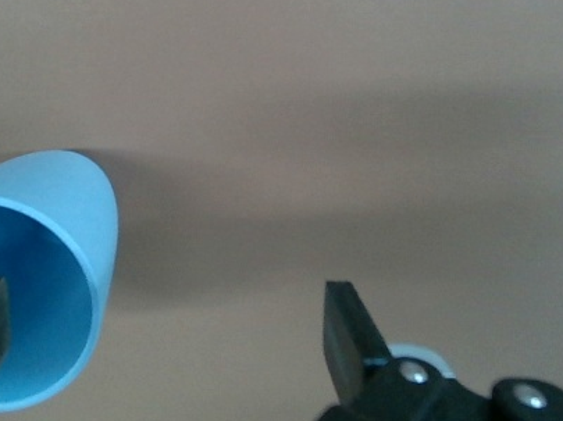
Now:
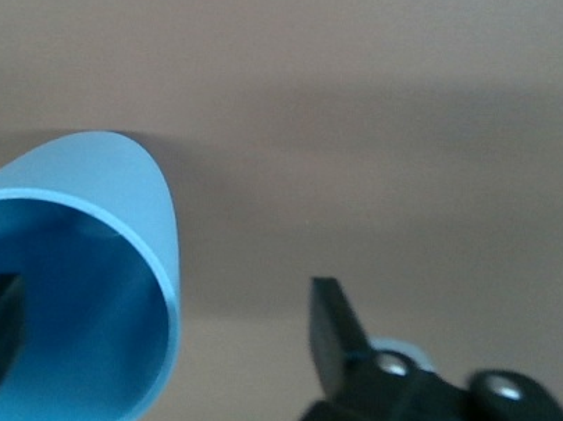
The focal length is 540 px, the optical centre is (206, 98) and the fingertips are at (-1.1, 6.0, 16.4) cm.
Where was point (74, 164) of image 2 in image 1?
[27, 177]
